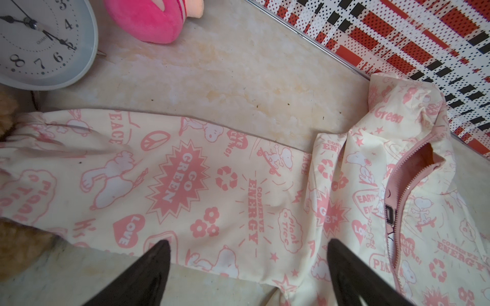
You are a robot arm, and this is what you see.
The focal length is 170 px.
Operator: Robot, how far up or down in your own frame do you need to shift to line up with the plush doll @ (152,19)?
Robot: up: 0.127 m
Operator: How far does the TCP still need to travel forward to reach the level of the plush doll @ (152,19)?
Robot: 0.189 m
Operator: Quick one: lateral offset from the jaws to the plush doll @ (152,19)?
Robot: left: 0.114 m
